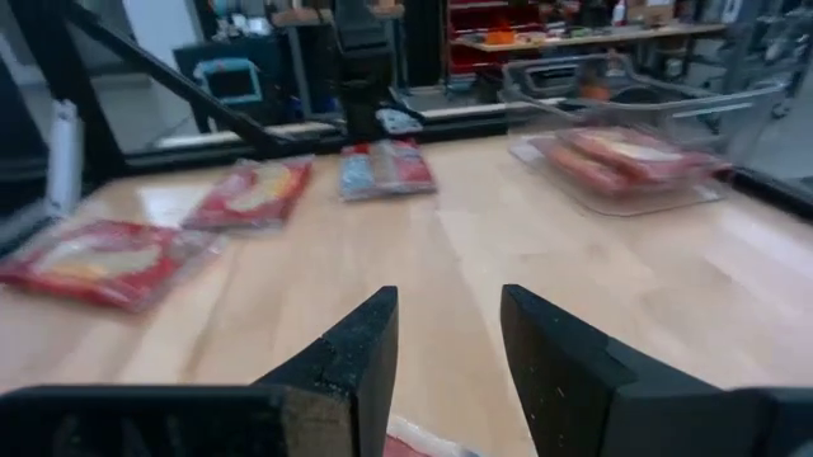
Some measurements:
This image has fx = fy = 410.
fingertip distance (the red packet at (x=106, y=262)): 354 millimetres
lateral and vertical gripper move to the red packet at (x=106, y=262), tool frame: left 266 millimetres; down 90 millimetres
